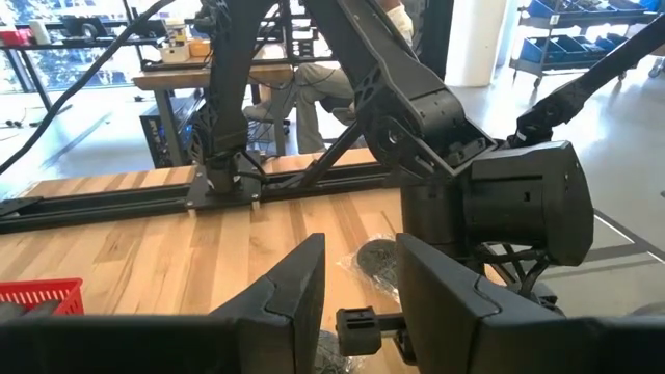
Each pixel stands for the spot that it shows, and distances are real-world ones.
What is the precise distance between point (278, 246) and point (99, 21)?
4.059 m

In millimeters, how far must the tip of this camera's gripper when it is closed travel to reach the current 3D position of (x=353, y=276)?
341

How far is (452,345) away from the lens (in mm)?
67

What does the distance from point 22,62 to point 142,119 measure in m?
2.718

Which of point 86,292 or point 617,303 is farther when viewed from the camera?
point 617,303

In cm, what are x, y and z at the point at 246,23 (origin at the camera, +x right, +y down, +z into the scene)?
(-10.1, -19.2, 38.6)

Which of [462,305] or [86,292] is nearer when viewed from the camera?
[462,305]

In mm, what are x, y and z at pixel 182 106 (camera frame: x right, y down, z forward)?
(-998, -548, 2194)

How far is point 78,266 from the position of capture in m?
0.466

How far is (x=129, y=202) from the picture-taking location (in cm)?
59.3

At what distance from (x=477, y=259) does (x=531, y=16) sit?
14.844 ft

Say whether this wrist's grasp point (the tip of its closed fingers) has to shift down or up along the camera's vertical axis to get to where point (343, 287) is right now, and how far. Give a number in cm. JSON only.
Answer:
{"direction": "down", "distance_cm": 10.3}

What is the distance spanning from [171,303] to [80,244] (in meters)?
0.223

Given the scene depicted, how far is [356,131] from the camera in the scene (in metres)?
0.561

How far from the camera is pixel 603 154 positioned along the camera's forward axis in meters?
2.599

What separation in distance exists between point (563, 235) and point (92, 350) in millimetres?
234

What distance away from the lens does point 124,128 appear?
335.8cm

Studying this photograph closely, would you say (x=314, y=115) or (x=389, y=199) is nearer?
(x=389, y=199)

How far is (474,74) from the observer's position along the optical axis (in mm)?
3984

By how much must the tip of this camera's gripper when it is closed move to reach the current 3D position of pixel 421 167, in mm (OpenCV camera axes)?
(52, -35, 132)

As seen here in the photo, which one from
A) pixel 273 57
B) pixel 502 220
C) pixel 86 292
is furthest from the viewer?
pixel 273 57

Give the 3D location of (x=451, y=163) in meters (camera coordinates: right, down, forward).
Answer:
(0.084, -0.019, 0.241)

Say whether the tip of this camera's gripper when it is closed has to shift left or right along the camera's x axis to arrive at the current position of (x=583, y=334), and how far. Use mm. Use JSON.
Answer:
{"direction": "right", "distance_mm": 18}

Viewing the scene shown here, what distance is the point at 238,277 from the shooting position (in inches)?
17.37

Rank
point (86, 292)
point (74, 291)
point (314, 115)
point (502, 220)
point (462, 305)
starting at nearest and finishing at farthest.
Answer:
1. point (462, 305)
2. point (502, 220)
3. point (74, 291)
4. point (86, 292)
5. point (314, 115)

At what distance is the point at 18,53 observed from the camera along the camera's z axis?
139.51 inches

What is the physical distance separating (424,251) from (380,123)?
0.581 ft
